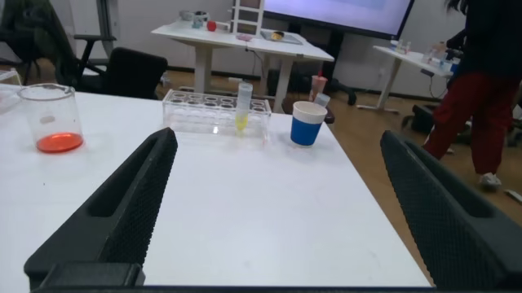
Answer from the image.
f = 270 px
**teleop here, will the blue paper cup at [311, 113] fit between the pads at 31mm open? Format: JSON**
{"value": false}

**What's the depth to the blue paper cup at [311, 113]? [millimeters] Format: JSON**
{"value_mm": 569}

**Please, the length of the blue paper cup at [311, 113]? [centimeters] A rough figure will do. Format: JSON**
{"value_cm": 10}

